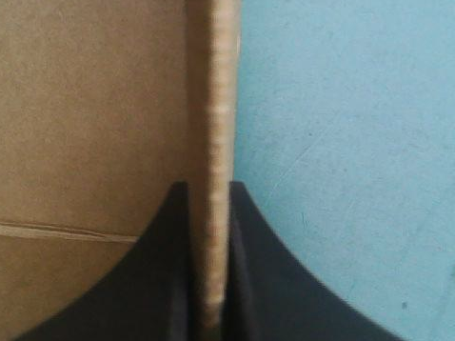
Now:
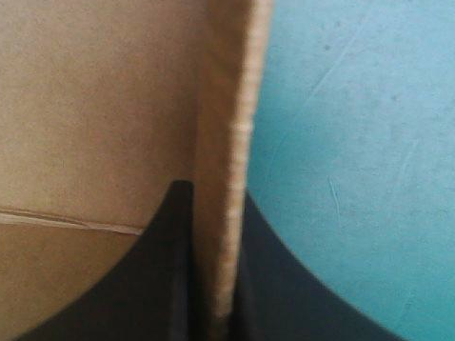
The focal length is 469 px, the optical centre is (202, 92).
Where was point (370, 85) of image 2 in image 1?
[332, 160]
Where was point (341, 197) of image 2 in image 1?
[309, 225]
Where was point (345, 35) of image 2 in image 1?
[320, 130]
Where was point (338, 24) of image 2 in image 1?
[317, 123]
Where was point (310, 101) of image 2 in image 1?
[297, 163]
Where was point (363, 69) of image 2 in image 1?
[329, 150]
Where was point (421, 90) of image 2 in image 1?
[360, 168]
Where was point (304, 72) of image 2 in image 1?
[295, 146]
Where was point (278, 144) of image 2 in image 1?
[276, 185]
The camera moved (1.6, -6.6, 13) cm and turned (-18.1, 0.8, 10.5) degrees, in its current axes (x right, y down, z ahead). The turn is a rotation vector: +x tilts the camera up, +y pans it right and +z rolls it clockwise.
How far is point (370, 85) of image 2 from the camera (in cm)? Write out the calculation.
Same point in image 1: (332, 160)
Lens distortion: small
Corrected for the turn = (332, 160) rotated by (18.1, -0.8, -10.5) degrees = (323, -13)
Shift in y = -13 - 85 = -98 px
Pixels from centre = -13 - 92 = -105 px
Depth = (focal length * move down - pixels from centre * move ahead) / shift = (469 * (-6.6) - (-105) * 13) / (-98) = (-3095.4 - (-1365)) / (-98) = -1730.4 / (-98) = 17.7 cm
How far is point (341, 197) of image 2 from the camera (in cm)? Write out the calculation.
Same point in image 1: (309, 225)
Lens distortion: small
Corrected for the turn = (309, 225) rotated by (18.1, -0.8, -10.5) degrees = (307, 54)
Shift in y = 54 - 197 = -143 px
Pixels from centre = 54 - 92 = -38 px
Depth = (focal length * move down - pixels from centre * move ahead) / shift = (469 * (-6.6) - (-38) * 13) / (-143) = (-3095.4 - (-494)) / (-143) = -2601.4 / (-143) = 18.2 cm
